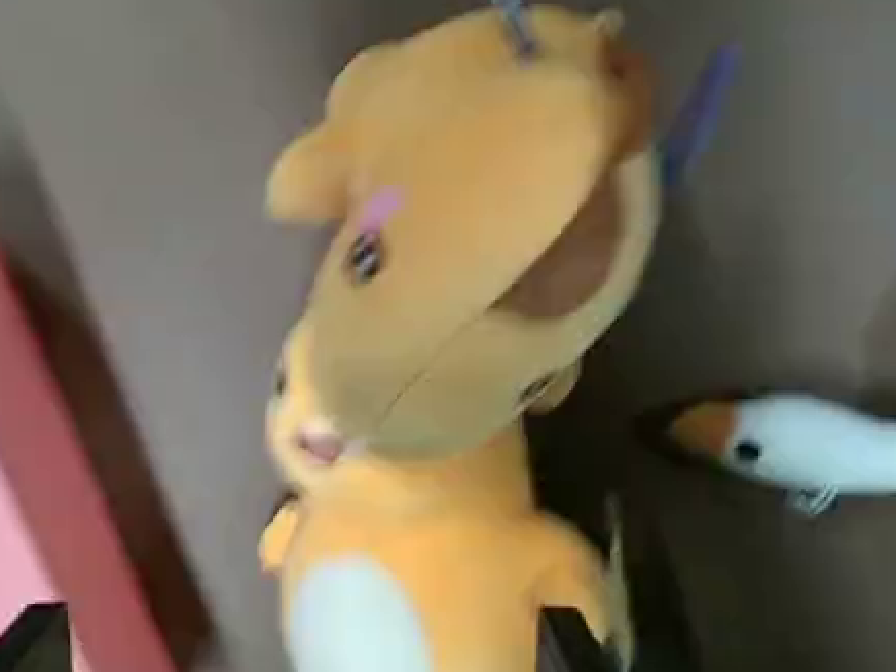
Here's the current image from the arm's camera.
How much further along its pointing direction must the tool tip go to reach the level of the yellow doll at <418, 570>? Use centimeters. -> 18.4 centimeters.
How much further along its pointing direction must the tool tip go to reach the level of the plush white goose doll at <810, 446>? Use centimeters. -> 25.5 centimeters.
Give me the side offset to the plush white goose doll at <810, 446>, measured from the fingertips. Use centimeters. -> 24.1 centimeters to the right.
left/right distance from the fingertips to the yellow doll at <418, 570>
Use centimeters. -> 3.4 centimeters to the right.
